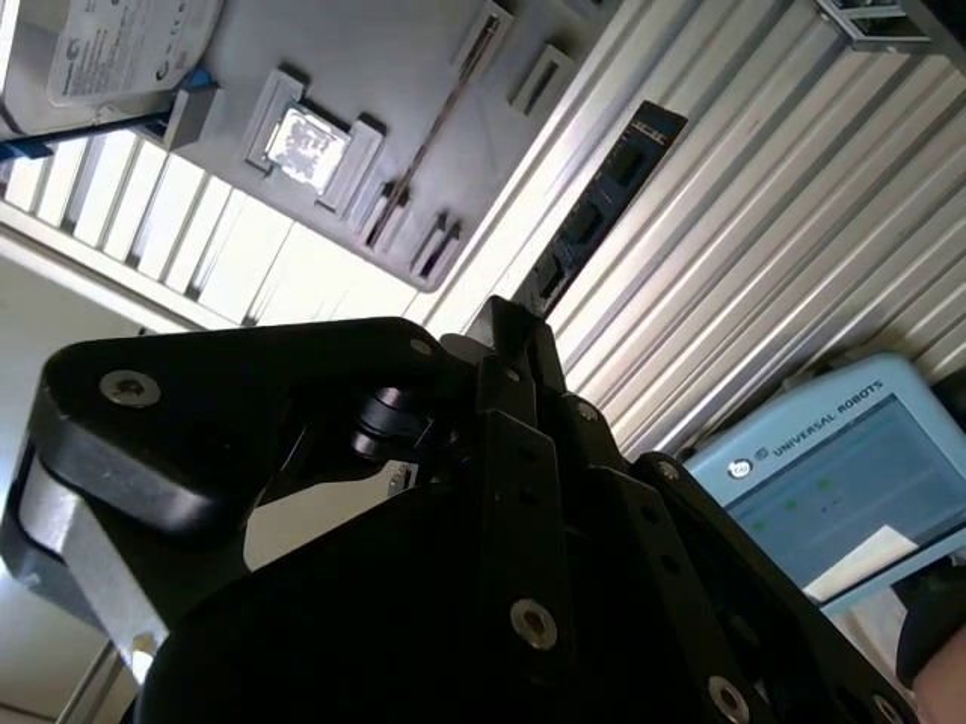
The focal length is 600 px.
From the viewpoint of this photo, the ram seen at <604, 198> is 14.4 cm away.
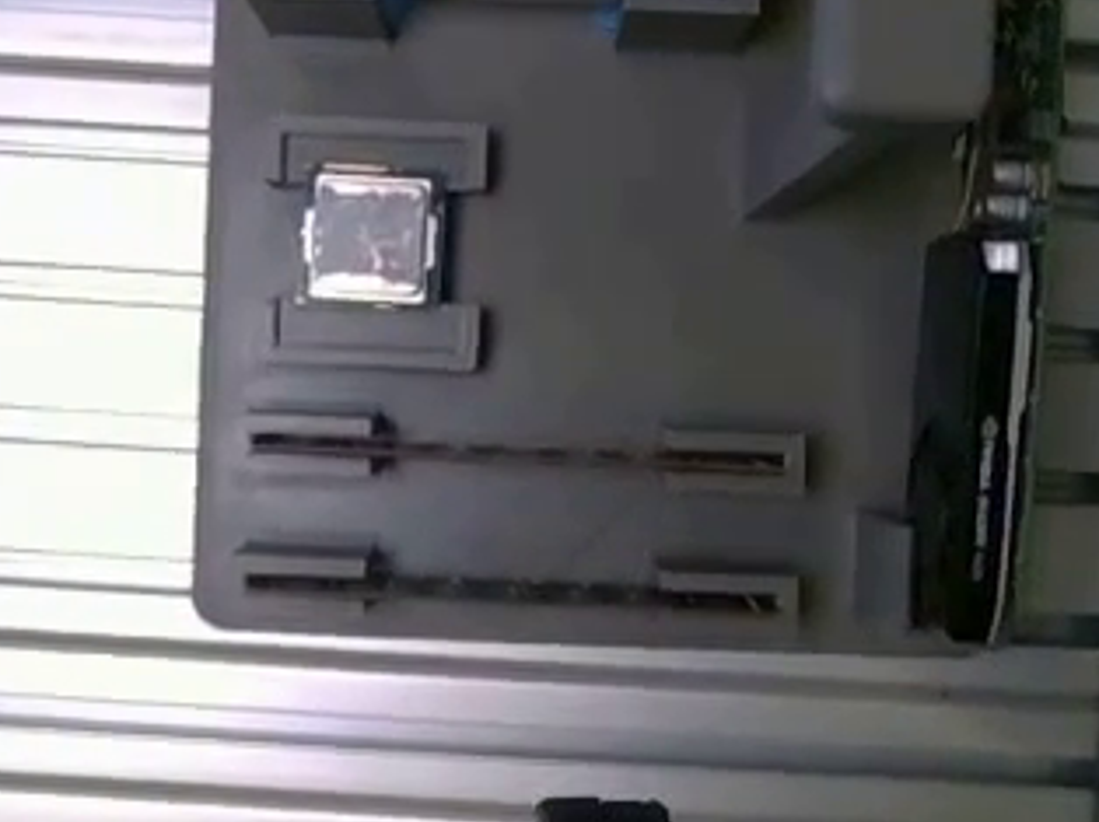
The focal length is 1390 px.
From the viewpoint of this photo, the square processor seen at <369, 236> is 35.8 cm away.
